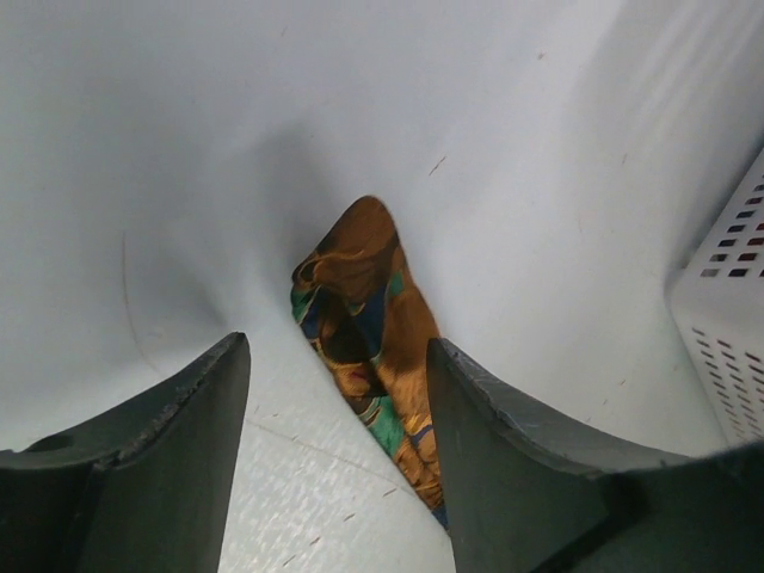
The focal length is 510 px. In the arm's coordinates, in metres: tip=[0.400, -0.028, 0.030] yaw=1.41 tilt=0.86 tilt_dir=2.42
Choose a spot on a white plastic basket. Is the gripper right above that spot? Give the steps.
White plastic basket: pixel (758, 291)
Where the gripper would land: (312, 337)
Error right in the picture ≈ 0.213 m
Error up in the picture ≈ -0.001 m
Picture right, in the arm's axes = (cos(yaw), sin(yaw)) = (cos(1.41), sin(1.41)) = (0.160, 0.987)
Picture up, in the arm's axes = (-sin(yaw), cos(yaw)) = (-0.987, 0.160)
Move = error right × picture right + error up × picture up = 0.213 × (0.160, 0.987) + (-0.001) × (-0.987, 0.160) = (0.035, 0.210) m
Target = tip + move = (0.400, -0.028) + (0.035, 0.210) = (0.435, 0.182) m
Distance to move = √(0.035² + 0.210²) = 0.213 m
Lined up (within 0.02 m)? 0.213 ≥ 0.02, so no
